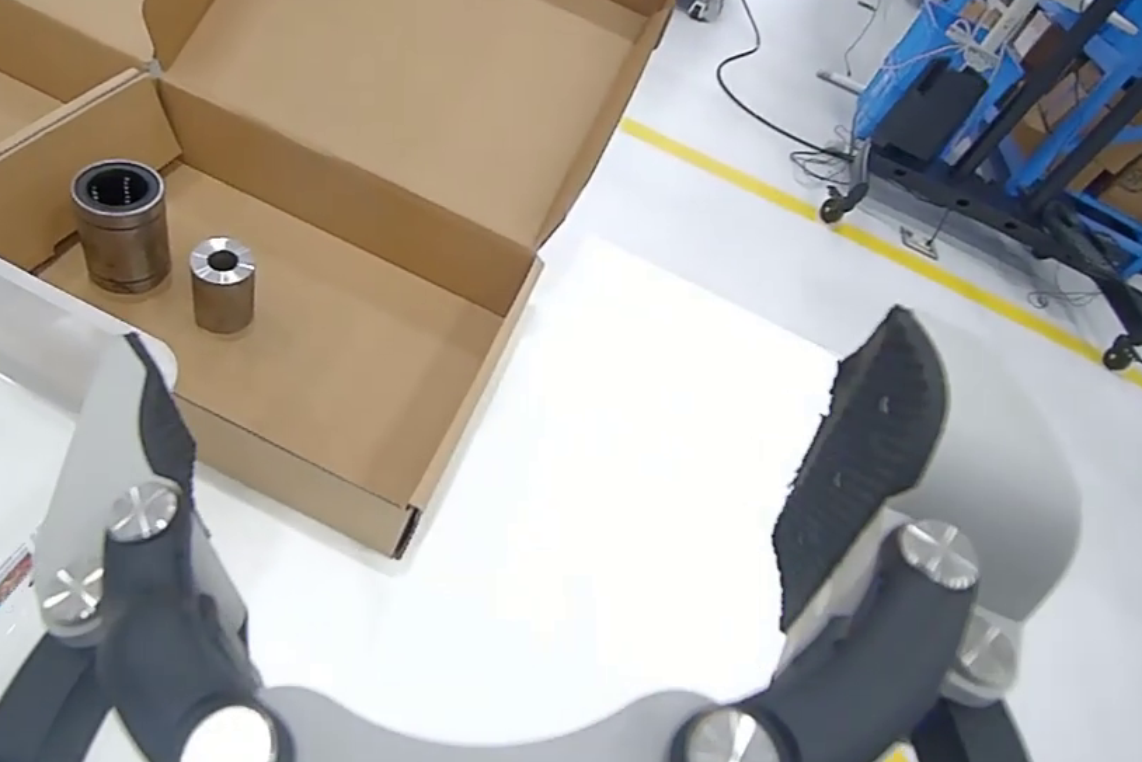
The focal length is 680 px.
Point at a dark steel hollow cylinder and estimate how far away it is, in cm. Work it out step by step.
Position in the image: (119, 201)
Opposite edges: (115, 160), (126, 292)
Span in the image = √((126 - 115)² + (292 - 160)²) = 132 px
True span ≈ 8.2 cm
Distance = focal length · true span / span in the image = 680 · 8.2 / 132 = 42.2 cm
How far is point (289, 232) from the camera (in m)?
0.498
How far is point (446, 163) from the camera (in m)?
0.468
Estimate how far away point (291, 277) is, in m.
0.473
